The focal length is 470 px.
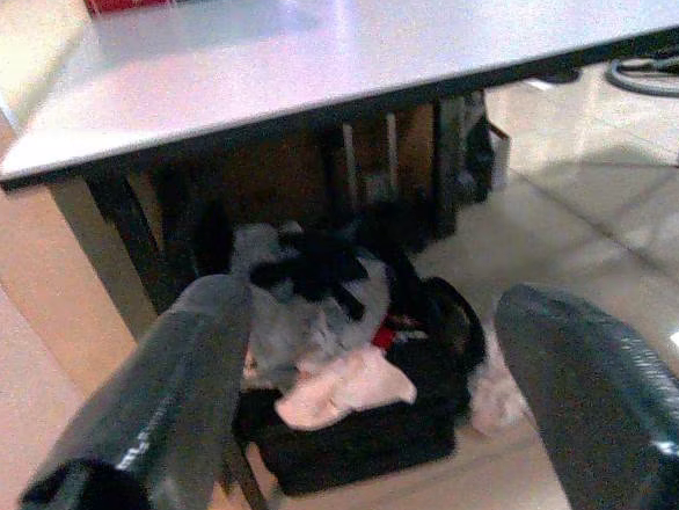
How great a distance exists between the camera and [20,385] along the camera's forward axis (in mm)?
571

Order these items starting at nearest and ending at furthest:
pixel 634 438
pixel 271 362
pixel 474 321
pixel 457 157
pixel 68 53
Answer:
pixel 634 438 < pixel 68 53 < pixel 271 362 < pixel 474 321 < pixel 457 157

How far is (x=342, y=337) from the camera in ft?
2.752

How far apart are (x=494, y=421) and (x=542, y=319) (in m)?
0.905

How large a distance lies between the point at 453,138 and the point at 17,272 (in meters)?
1.023

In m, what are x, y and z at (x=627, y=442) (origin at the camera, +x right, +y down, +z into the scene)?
(0.039, 0.025, 0.062)

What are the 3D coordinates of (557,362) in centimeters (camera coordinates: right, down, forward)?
(3.7, 1.8, 8.0)

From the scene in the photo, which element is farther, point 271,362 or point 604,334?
point 271,362

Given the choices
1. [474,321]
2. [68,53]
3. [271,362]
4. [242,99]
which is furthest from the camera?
[474,321]

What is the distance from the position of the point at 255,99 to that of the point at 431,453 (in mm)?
715

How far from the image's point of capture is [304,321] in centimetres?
83.2

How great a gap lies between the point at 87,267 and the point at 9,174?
0.685ft

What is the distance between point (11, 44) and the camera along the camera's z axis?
0.478m

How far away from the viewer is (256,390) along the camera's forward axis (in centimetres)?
80.8

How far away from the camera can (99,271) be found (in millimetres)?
522

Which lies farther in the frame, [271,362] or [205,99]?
[271,362]

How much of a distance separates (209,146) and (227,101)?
0.215 feet

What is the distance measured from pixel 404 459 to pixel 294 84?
693 mm

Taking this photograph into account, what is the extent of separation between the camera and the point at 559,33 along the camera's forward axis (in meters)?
0.448

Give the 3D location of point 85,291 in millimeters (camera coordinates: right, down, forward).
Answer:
(-280, 40, 523)

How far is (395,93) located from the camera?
1.212 ft

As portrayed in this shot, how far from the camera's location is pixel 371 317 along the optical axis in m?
0.899

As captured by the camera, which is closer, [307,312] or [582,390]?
[582,390]
